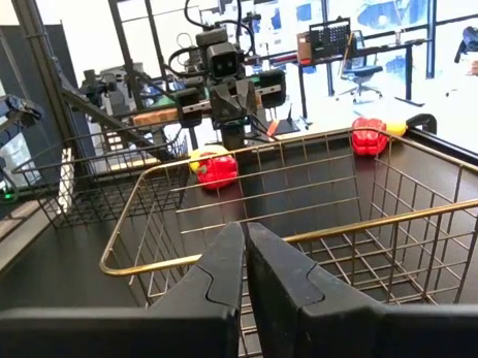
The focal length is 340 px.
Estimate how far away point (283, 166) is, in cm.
64.1
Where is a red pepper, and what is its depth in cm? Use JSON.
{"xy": [370, 140], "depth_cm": 60.3}
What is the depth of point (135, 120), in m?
1.513
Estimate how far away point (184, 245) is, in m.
0.460
